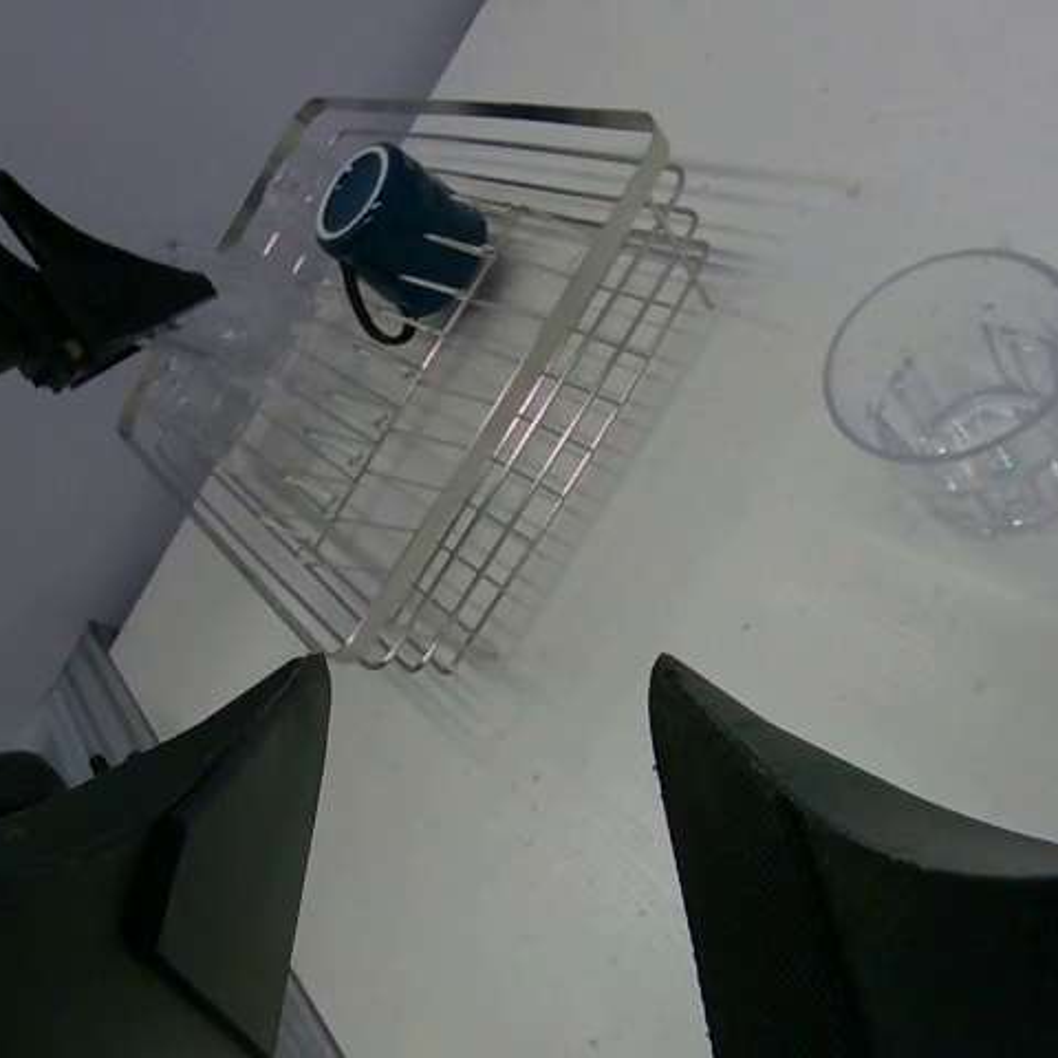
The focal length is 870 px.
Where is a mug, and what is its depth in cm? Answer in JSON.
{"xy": [397, 223], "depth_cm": 54.5}
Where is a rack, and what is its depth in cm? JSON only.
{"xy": [497, 419], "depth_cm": 40.1}
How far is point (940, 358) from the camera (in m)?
0.343
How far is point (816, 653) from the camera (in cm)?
37.6
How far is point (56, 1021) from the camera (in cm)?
6.3
